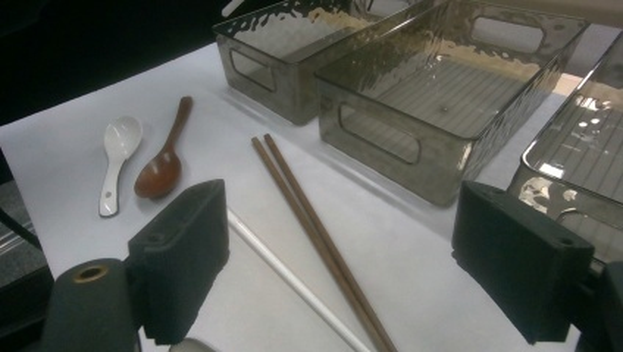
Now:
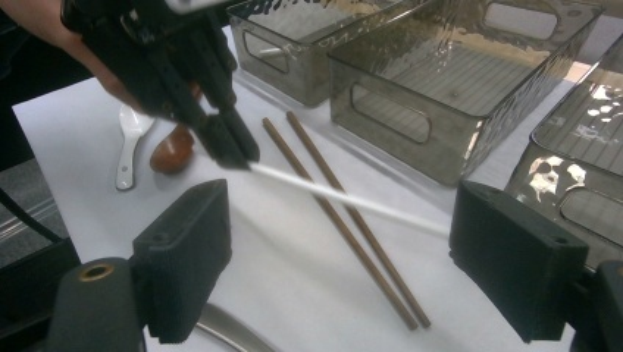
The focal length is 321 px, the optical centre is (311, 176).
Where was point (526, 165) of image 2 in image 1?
[517, 187]
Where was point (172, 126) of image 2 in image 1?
[158, 149]
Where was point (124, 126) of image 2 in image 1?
[108, 149]
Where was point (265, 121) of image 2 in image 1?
[254, 140]
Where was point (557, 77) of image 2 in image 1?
[546, 90]
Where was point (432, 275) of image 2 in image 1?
[426, 301]
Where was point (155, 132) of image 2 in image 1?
[140, 155]
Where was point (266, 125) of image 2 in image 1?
[255, 144]
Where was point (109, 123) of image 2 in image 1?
[93, 146]
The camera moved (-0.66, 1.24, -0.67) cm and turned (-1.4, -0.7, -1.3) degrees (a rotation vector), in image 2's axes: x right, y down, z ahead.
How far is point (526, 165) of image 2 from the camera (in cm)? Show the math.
In image 1: (517, 187)
Lens distortion: small
With the camera's turn undone = (517, 187) rotated by (1.4, 0.7, 1.3) degrees = (522, 184)
Shift in y = 184 - 165 = 19 px
Pixels from centre = 184 - 176 = 8 px
Depth = (focal length * move down - pixels from centre * move ahead) / shift = (321 * 1.24 - 8 * (-0.67)) / 19 = (398.04 - (-5.36)) / 19 = 403.4 / 19 = 21.2 cm
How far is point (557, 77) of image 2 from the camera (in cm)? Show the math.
In image 1: (546, 90)
Lens distortion: small
With the camera's turn undone = (546, 90) rotated by (1.4, 0.7, 1.3) degrees = (556, 86)
Shift in y = 86 - 77 = 9 px, too small to triangulate
Depth by eye ~ 33.9 cm
